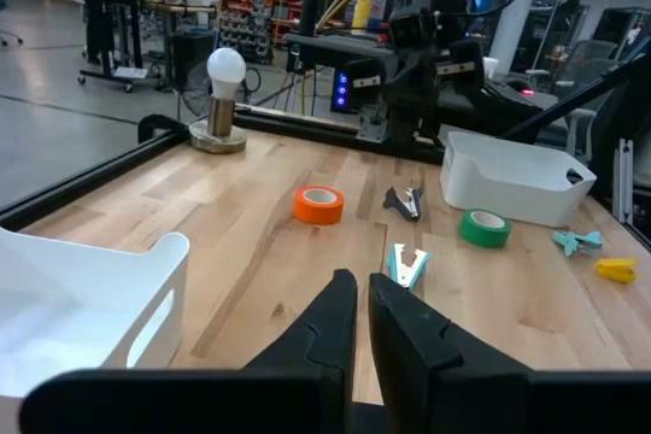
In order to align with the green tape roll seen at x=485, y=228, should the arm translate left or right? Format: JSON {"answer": "right"}
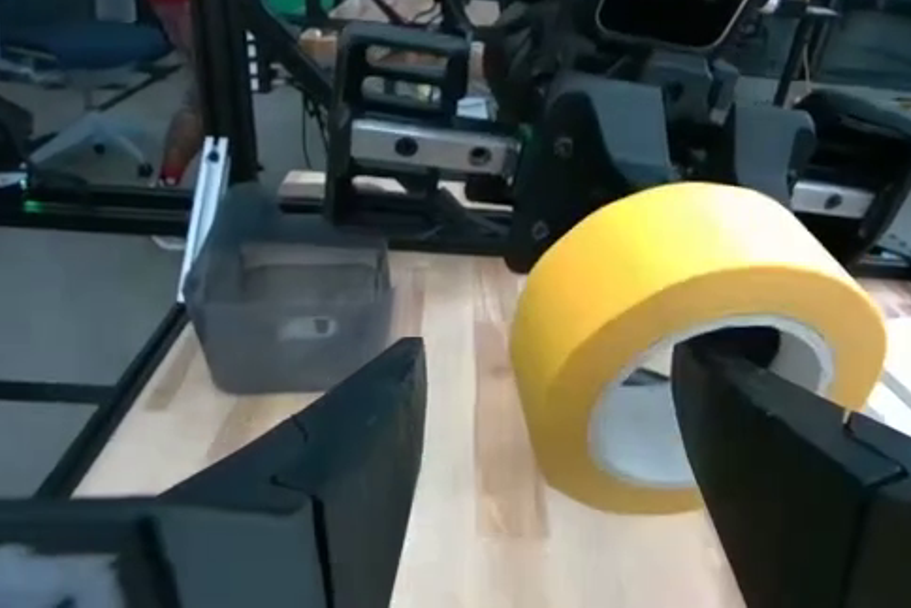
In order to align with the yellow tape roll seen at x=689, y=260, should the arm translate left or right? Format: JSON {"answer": "right"}
